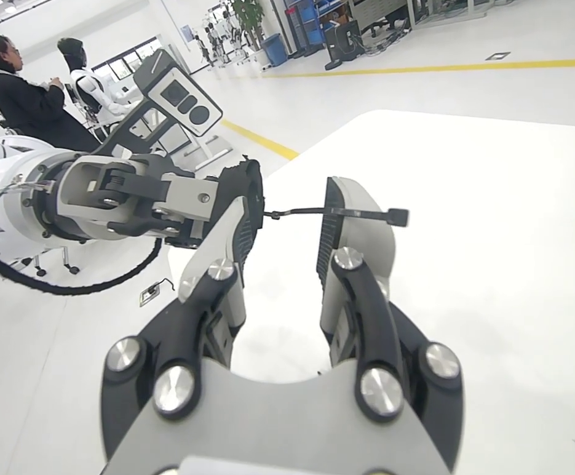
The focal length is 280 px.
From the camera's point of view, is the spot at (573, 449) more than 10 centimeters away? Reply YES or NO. YES
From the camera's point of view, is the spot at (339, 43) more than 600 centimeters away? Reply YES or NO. NO
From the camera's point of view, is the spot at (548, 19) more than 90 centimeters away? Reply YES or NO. YES
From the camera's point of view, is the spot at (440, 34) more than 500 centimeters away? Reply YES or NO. NO
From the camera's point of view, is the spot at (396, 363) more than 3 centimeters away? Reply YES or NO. YES
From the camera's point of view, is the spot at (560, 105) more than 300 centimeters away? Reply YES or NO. NO
